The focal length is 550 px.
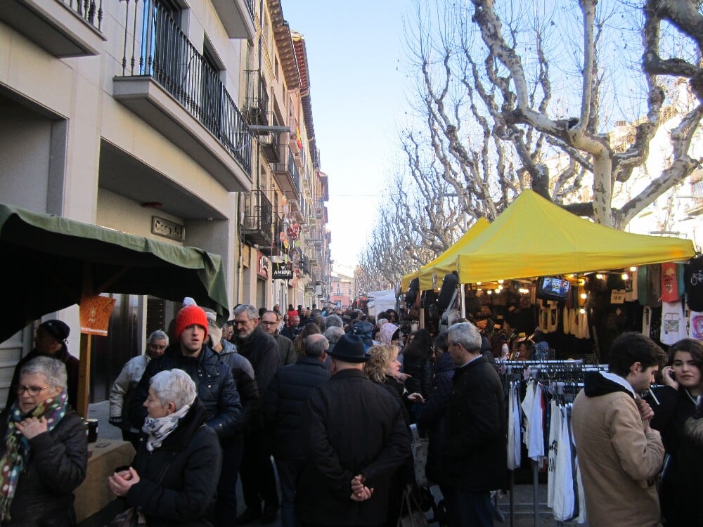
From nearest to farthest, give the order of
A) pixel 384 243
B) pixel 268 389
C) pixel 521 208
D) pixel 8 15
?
1. pixel 268 389
2. pixel 8 15
3. pixel 521 208
4. pixel 384 243

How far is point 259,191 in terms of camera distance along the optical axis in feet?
55.8

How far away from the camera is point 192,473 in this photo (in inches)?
111

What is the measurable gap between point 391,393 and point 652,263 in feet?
15.3

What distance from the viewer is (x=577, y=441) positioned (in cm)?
315

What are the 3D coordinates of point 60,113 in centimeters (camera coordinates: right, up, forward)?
(-354, 183, 666)

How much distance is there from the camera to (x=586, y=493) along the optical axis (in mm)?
3113

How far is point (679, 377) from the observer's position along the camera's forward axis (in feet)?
10.8

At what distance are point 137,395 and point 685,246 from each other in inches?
247

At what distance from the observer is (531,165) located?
10.9 metres

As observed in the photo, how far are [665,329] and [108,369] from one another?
9.45 m

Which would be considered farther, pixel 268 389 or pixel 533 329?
pixel 533 329

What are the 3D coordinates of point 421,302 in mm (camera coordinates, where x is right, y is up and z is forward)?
(1567, -874, 12266)

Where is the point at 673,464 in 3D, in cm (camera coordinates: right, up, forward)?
(181, -113, 308)

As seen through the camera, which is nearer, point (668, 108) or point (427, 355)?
point (427, 355)

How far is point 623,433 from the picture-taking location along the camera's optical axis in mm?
2865

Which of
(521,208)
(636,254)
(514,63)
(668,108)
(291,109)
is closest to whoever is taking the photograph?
(636,254)

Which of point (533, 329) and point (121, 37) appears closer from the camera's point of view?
point (121, 37)

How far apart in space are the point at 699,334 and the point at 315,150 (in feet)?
156

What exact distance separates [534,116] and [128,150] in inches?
262

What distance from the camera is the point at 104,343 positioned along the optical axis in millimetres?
10492

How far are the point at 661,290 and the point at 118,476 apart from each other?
7067mm

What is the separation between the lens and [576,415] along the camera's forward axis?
3.22 metres
